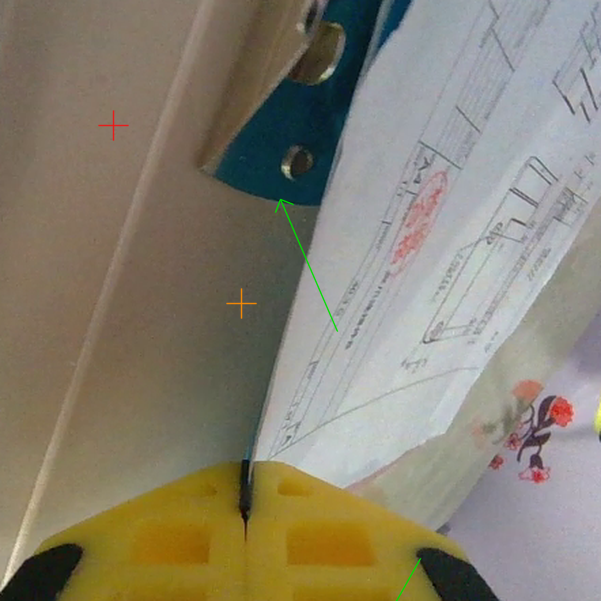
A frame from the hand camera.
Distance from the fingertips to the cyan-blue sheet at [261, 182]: 0.05 meters.
